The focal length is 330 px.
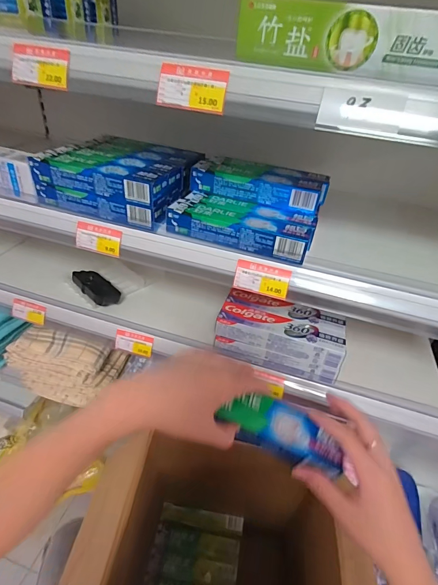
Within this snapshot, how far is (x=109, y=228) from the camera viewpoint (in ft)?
1.537

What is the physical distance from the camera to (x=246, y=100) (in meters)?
0.315

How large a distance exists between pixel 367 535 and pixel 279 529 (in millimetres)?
566

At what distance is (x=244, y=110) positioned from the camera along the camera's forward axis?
0.318 m

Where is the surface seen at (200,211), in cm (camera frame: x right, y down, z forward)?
(-2.4, -10.5, 43.4)

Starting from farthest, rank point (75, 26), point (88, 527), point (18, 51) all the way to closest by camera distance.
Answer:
point (88, 527), point (75, 26), point (18, 51)

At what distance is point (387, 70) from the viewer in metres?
0.292

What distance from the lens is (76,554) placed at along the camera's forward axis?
1.513ft

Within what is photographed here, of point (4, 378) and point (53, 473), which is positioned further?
point (4, 378)

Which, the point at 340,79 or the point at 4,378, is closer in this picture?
the point at 340,79

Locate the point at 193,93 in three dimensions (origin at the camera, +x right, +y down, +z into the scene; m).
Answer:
(-0.024, -0.193, 0.323)

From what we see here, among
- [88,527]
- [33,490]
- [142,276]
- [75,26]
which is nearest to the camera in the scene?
[33,490]

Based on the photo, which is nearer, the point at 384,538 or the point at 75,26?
the point at 384,538

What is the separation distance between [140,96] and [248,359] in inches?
15.55

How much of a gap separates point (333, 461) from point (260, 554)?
1.929 feet

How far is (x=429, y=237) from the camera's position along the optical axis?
0.577 m

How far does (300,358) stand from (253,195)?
0.253 metres

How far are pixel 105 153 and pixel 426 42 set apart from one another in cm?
40.5

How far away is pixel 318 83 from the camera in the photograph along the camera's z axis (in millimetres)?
298

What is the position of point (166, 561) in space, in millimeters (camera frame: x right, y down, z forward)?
(-110, 562, 697)

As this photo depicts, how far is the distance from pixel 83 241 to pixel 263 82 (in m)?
0.312

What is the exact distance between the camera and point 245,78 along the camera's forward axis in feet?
1.023

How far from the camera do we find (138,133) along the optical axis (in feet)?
2.639
